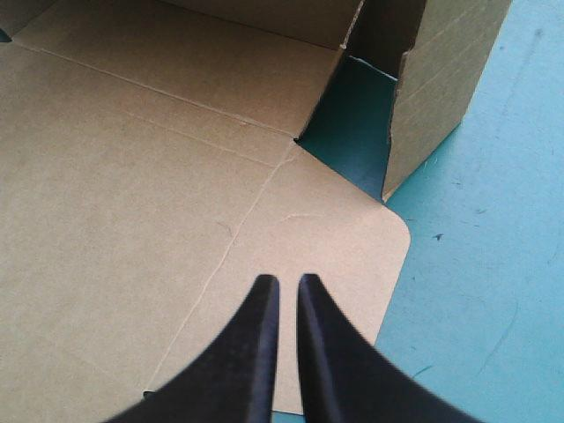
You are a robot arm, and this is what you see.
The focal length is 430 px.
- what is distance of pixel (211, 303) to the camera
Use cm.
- 24.9 centimetres
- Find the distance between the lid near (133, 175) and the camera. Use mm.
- 296 millimetres
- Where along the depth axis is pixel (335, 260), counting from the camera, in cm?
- 26.1 centimetres
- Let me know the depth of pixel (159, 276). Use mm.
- 258 millimetres
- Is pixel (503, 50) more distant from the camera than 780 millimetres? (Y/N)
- N
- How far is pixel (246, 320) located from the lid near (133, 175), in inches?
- 8.9 inches
